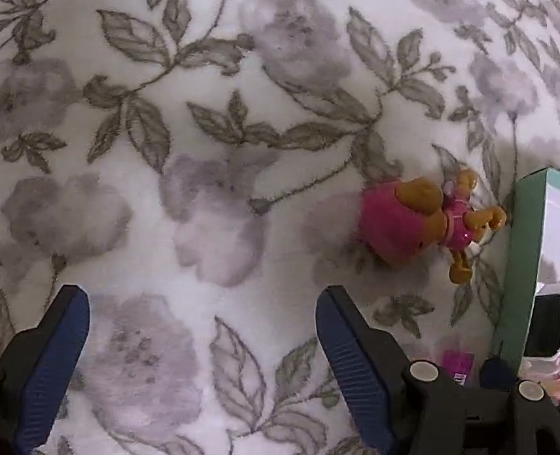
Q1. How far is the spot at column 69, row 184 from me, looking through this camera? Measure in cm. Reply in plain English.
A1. The spot at column 69, row 184 has a depth from the camera of 17.9 cm.

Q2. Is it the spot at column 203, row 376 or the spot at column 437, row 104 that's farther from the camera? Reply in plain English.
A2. Comparing the spot at column 203, row 376 with the spot at column 437, row 104, the object at greater depth is the spot at column 437, row 104.

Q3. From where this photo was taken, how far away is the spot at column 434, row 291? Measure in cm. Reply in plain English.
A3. The spot at column 434, row 291 appears at a camera distance of 21.0 cm.

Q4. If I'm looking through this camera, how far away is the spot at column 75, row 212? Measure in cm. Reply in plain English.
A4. The estimated depth of the spot at column 75, row 212 from the camera is 17.8 cm.

